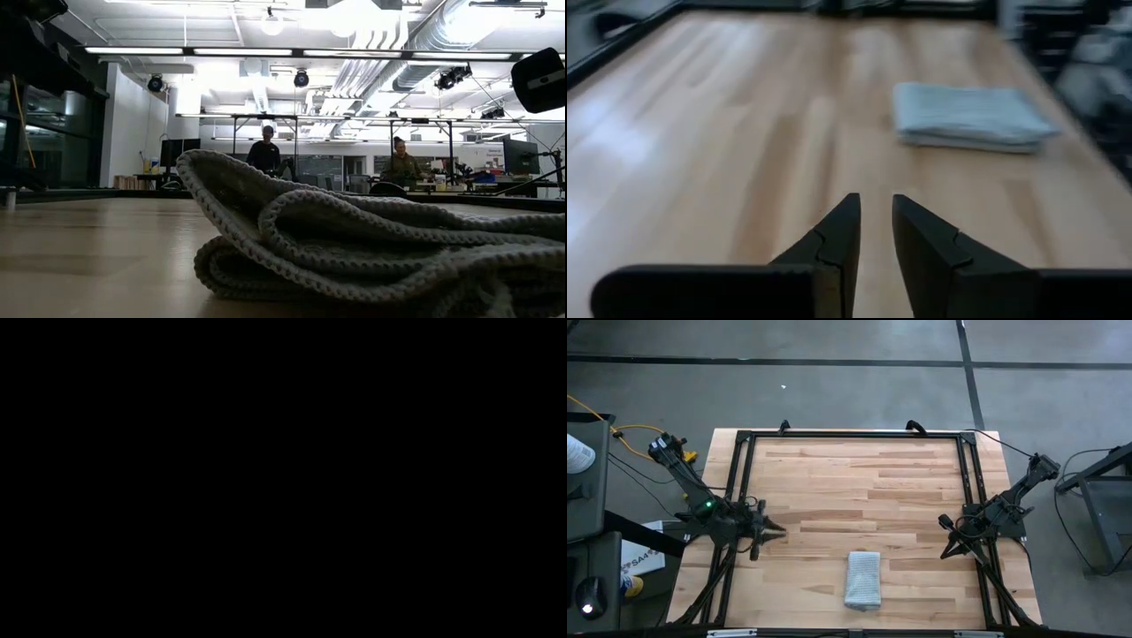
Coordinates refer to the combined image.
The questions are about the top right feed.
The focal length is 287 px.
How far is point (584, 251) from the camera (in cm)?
25.2
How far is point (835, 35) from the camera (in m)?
0.587
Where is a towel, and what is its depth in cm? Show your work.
Pixel: (969, 115)
Edges: (894, 111), (1053, 123)
Size in the image = √((1053 − 894)² + (123 − 111)²) = 159 px
Real size ≈ 21.4 cm
Depth = focal length × real size ÷ size in the image = 287 × 21.4 ÷ 159 = 38.6 cm
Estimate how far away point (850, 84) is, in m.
0.452
